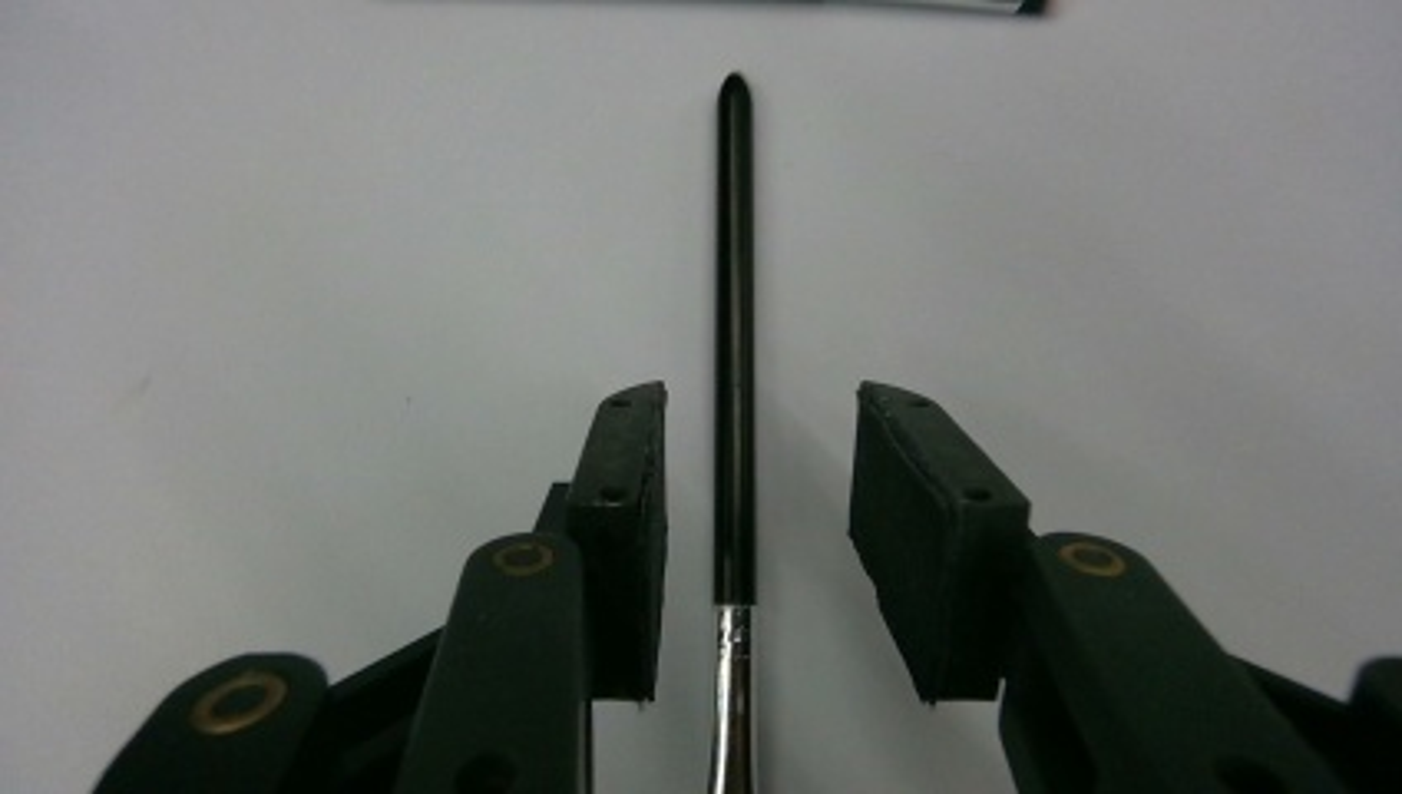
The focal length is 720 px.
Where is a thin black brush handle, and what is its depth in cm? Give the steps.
Position in the image: (739, 183)
Edges: (735, 74), (735, 603)
Span in pixels = 603 − 74 = 529 px
True span ≈ 10.2 cm
Distance from the camera = focal length × true span ÷ span in pixels = 720 × 10.2 ÷ 529 = 13.9 cm
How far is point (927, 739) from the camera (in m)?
0.12
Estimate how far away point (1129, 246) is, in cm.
13.8
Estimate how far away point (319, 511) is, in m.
0.13
